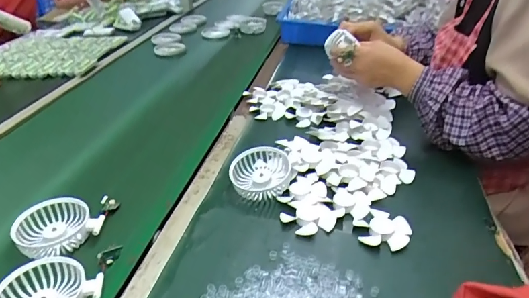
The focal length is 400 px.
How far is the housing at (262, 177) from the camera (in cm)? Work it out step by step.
Edges: (228, 172), (296, 172)
Actual span ≈ 10.2 cm
Apparent span = 296 − 228 = 68 px
Distance = focal length × actual span / apparent span = 400 × 10.2 / 68 = 60.0 cm
